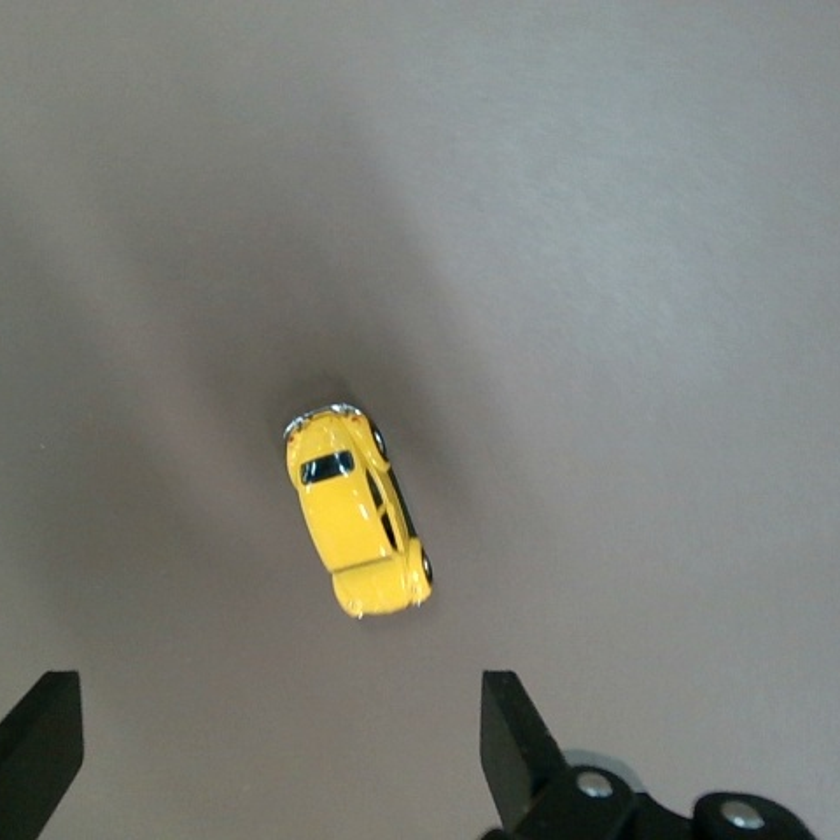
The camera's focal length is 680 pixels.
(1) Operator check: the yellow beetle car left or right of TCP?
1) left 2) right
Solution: 2
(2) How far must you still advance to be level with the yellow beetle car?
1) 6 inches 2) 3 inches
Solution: 1
